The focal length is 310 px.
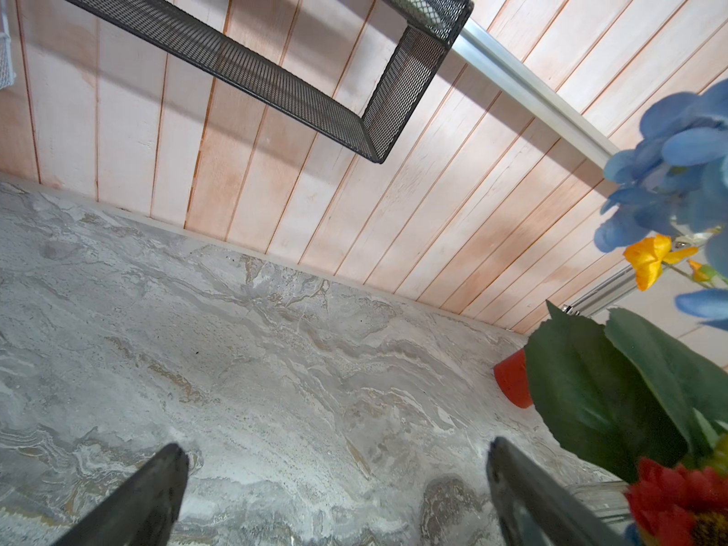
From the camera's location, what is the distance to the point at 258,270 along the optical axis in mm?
476

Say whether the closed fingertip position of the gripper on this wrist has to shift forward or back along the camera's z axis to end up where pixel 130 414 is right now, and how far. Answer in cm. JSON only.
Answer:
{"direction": "forward", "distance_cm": 17.9}

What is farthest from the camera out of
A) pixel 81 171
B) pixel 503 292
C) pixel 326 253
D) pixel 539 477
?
pixel 503 292

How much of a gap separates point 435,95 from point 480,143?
0.356ft

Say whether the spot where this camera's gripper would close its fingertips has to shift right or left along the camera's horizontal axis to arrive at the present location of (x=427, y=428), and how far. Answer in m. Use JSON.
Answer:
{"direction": "right", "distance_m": 0.102}

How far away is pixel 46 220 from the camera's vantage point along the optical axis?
1.118 ft

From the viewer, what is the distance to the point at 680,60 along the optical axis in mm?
473

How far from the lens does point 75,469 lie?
0.746ft

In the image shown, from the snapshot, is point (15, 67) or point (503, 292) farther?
point (503, 292)

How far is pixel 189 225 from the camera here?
473mm

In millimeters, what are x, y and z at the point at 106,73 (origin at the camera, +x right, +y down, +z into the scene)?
(-299, -217, 333)

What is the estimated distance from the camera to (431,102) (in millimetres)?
440

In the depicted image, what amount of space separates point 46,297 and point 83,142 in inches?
7.89

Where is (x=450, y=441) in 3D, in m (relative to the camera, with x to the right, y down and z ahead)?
(0.129, 0.240, 0.474)

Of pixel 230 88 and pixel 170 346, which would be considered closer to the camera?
pixel 170 346

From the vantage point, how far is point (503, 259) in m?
0.679

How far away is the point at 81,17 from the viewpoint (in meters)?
0.300

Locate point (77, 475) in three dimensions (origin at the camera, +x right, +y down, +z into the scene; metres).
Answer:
(-0.238, 0.156, 0.226)

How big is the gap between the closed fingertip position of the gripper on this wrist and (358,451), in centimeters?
32.7

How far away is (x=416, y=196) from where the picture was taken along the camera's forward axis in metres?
0.535

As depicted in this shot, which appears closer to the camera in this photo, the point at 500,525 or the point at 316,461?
the point at 500,525

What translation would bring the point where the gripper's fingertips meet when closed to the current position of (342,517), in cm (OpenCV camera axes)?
(-1.4, 19.2, 22.9)

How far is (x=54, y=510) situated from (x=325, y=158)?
0.450 meters

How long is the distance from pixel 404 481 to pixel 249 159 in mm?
457

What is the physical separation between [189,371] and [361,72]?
15.70 inches

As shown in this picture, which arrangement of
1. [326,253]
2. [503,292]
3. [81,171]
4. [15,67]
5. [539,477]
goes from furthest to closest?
1. [503,292]
2. [326,253]
3. [81,171]
4. [15,67]
5. [539,477]

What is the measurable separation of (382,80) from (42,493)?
47.2 centimetres
